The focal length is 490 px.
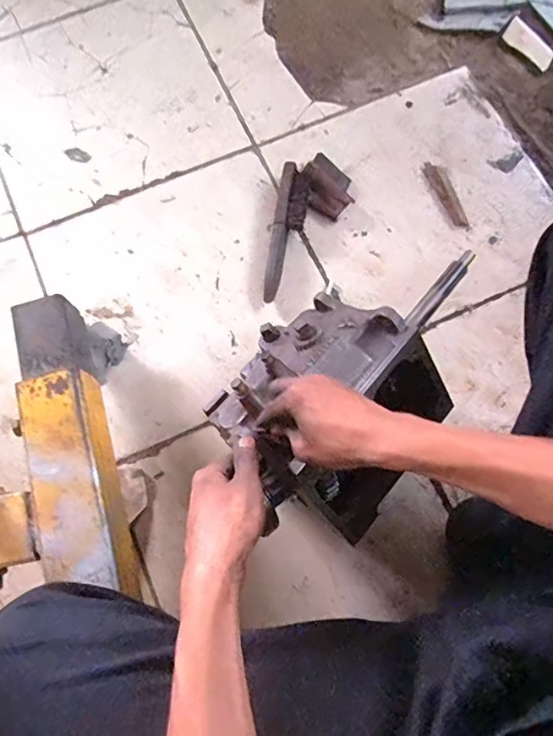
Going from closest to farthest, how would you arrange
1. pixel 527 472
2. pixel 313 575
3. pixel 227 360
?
pixel 527 472
pixel 313 575
pixel 227 360

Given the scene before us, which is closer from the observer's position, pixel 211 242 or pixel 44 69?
pixel 211 242

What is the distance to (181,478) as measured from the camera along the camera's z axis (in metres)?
0.681

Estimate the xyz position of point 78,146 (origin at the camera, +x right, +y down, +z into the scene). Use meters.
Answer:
(-0.332, -0.370, 0.822)

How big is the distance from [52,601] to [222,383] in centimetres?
37.7

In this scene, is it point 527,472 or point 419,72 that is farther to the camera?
point 419,72

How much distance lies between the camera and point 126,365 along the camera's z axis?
0.716 meters

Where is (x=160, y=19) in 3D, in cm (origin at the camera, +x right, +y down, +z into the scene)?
(-21.1, -63.3, 89.4)

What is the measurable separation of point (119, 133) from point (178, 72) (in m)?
0.159

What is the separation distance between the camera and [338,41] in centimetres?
86.8

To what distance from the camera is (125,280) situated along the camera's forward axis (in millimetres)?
756

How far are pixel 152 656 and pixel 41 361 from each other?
341 mm

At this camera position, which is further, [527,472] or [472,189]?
[472,189]

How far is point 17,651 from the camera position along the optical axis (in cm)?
35.3

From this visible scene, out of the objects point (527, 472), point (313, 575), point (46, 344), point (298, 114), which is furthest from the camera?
point (298, 114)

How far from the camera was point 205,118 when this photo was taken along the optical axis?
0.837 metres

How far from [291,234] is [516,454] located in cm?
51.8

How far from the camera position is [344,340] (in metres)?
0.518

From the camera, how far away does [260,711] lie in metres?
0.384

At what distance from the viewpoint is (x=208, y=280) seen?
752 millimetres

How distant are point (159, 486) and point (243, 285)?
320mm

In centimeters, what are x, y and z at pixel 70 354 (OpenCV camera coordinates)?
(-24.1, -1.6, 57.2)

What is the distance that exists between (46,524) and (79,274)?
1.330 feet
